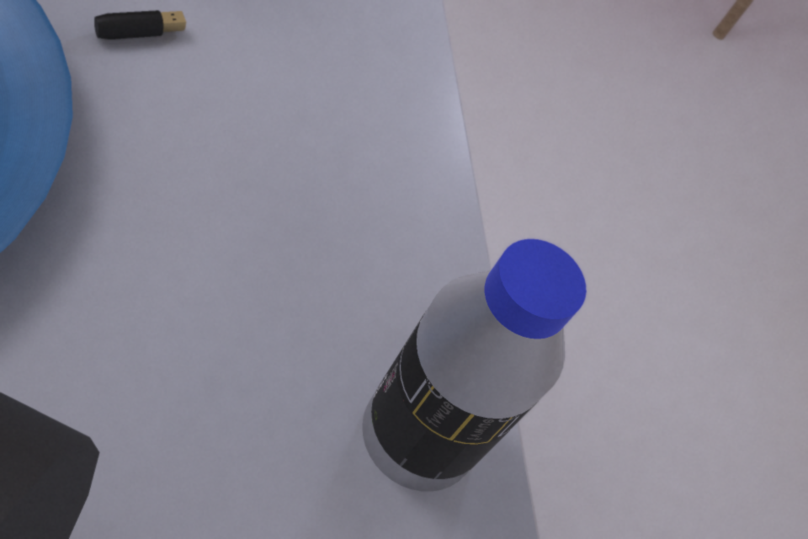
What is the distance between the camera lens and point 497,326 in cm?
29.3

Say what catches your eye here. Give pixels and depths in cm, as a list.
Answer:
- bottle (474, 366): 30.0 cm

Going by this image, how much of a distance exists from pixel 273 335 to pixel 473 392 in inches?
4.77

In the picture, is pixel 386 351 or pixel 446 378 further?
pixel 386 351

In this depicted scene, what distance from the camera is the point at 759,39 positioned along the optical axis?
2.004 metres

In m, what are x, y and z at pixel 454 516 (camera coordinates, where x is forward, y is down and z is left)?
(0.373, 0.102, -0.021)

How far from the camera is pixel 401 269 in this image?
1.421 ft

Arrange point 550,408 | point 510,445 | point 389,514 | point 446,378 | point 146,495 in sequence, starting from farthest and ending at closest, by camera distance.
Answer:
point 550,408 > point 510,445 > point 389,514 > point 146,495 > point 446,378

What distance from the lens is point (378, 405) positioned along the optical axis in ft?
1.187

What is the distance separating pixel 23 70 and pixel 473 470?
267 millimetres

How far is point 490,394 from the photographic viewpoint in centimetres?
30.3

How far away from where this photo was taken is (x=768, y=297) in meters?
1.578

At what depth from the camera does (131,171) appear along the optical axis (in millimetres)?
418

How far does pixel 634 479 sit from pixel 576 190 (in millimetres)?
520

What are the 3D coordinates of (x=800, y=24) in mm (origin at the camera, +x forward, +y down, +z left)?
(2087, -562, -913)

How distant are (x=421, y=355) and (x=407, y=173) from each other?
17.0 centimetres

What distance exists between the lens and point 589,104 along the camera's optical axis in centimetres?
171.4

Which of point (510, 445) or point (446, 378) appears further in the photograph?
point (510, 445)
